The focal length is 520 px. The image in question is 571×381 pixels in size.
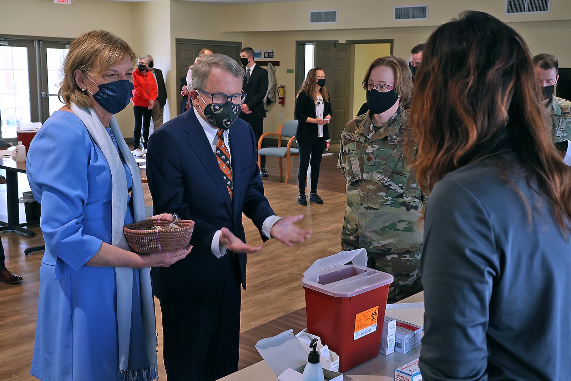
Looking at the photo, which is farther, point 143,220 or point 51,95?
point 51,95

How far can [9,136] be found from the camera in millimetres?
10758

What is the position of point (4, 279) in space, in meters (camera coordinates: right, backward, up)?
(-2.11, -3.92, -0.67)

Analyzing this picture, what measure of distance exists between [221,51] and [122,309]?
35.8 ft

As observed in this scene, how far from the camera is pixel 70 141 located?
1.58m

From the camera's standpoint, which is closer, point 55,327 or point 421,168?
point 421,168

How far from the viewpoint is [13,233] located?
520 cm

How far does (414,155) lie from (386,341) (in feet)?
2.78

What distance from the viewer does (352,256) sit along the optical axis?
1793 millimetres

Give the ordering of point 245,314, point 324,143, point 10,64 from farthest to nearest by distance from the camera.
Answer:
point 10,64, point 324,143, point 245,314

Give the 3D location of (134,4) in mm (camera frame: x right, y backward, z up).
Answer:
(-3337, -11547, 4115)

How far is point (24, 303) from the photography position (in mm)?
3604

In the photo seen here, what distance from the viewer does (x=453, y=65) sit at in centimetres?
92

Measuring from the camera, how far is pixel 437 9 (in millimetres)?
8664

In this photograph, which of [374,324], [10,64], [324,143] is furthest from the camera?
[10,64]

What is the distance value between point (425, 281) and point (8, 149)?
5259mm

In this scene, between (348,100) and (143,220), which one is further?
(348,100)

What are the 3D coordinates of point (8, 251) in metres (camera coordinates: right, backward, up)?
(-2.47, -4.64, -0.55)

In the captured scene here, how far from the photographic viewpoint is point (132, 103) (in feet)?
37.4

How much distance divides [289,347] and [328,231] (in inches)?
158

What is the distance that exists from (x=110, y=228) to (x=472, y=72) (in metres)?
1.25

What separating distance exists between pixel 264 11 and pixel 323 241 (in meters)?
7.42

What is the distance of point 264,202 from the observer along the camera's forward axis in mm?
2152
